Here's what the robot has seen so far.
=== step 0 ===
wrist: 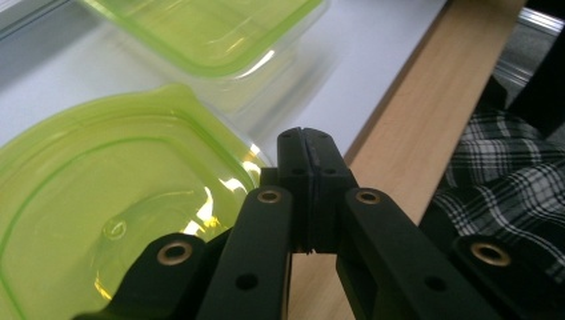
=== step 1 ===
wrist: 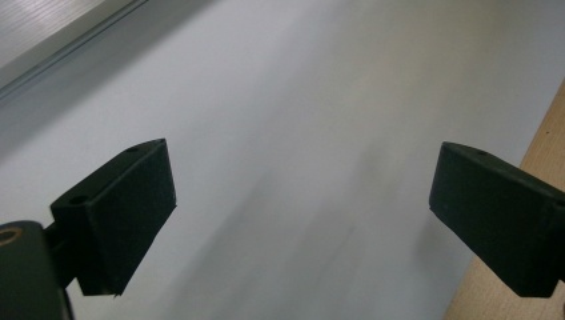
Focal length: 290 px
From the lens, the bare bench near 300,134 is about 0.150 m away.
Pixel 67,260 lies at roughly 0.061 m from the camera.
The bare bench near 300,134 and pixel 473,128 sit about 0.088 m from each other.
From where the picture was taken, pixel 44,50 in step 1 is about 0.174 m away.
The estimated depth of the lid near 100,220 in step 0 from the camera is 0.149 m.
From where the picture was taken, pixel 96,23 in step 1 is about 0.186 m away.
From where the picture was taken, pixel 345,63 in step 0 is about 0.220 m away.
